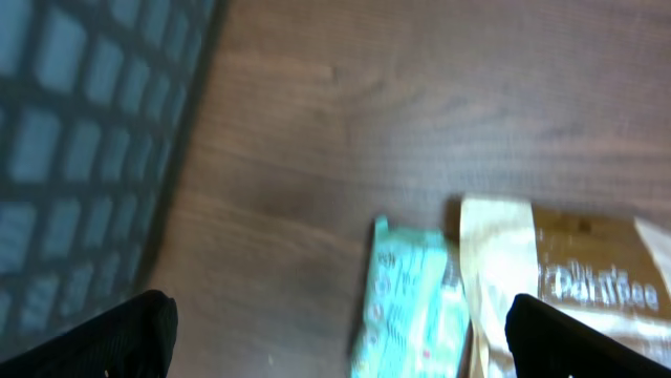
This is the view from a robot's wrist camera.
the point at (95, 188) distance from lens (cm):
16
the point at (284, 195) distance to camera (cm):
26
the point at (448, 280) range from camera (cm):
23
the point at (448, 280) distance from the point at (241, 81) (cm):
21
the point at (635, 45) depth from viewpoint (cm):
24
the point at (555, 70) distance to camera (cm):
24
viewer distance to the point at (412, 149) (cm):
25
